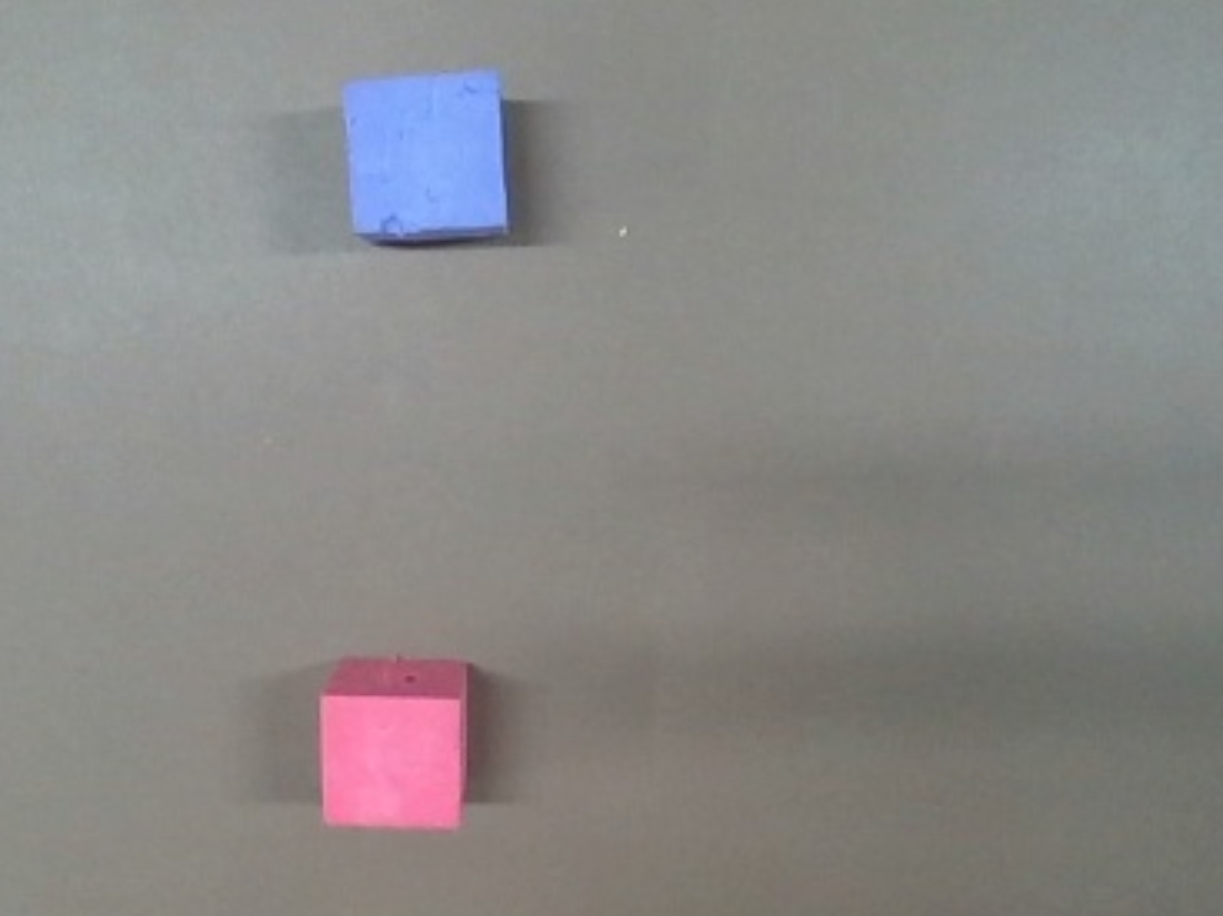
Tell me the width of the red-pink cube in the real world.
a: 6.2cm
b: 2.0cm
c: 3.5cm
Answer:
a
